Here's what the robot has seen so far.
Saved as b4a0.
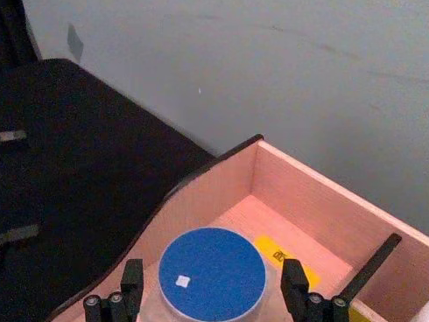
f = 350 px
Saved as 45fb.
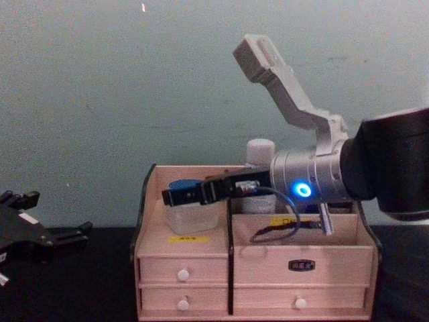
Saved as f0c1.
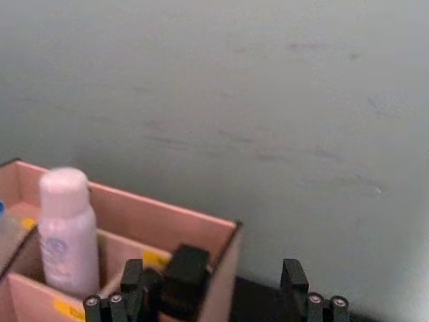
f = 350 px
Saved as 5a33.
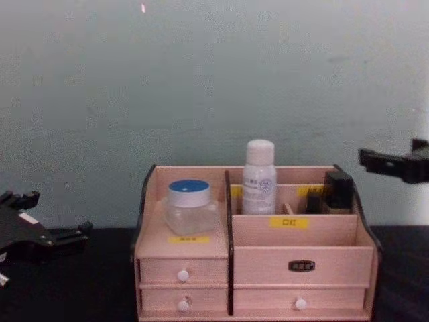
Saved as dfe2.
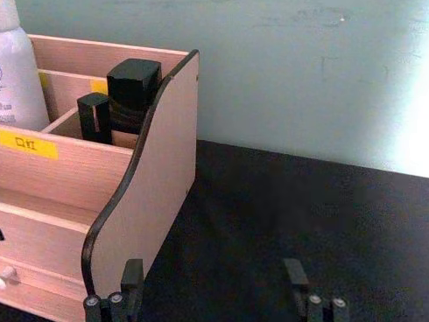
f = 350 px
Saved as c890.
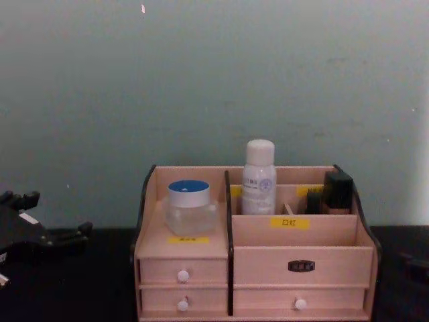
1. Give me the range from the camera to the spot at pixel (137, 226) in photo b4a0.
14.4 in
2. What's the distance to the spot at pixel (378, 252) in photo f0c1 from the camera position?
15.4 in
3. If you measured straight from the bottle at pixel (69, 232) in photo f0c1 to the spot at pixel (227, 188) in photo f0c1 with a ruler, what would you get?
8.2 in
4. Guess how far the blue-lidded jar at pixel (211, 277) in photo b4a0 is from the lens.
6.4 in
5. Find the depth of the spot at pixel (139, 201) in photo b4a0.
15.5 in
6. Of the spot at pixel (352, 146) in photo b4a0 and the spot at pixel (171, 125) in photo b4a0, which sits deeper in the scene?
The spot at pixel (171, 125) in photo b4a0
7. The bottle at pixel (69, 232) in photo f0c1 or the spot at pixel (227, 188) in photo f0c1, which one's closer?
The bottle at pixel (69, 232) in photo f0c1
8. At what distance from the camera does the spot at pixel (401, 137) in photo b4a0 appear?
10.7 in
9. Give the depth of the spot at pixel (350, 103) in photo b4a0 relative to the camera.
11.4 in
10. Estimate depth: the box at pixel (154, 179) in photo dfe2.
9.5 in
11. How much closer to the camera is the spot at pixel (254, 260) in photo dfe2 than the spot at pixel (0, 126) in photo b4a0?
8.3 in
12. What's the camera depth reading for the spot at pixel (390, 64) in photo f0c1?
12.5 in
